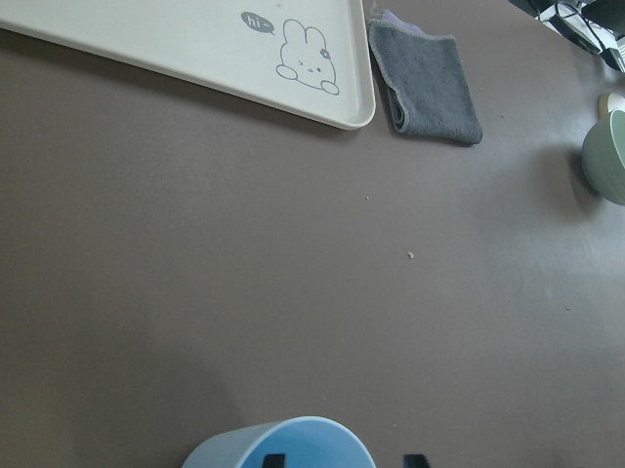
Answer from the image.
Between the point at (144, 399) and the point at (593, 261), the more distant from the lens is the point at (593, 261).
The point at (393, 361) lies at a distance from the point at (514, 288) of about 17.9 cm.
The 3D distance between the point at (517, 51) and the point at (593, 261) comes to 29.0 cm.
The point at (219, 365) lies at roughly 25.6 cm from the camera.
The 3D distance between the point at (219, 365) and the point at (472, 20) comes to 51.5 cm.
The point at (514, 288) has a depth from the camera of 43.6 cm.
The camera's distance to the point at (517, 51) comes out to 60.1 cm.
